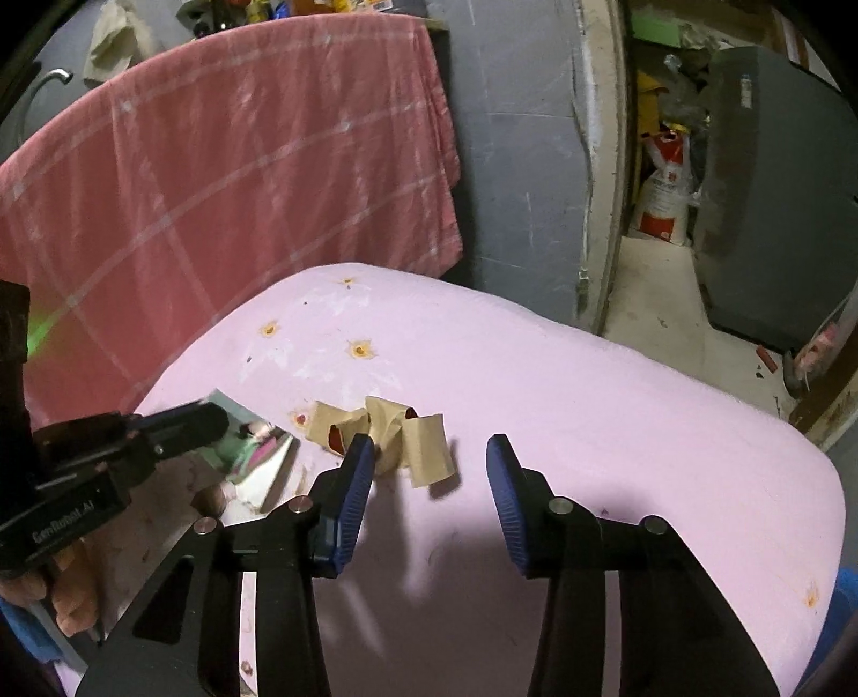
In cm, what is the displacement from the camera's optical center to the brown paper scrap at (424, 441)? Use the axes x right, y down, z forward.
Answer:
[0.0, 3.0, 11.4]
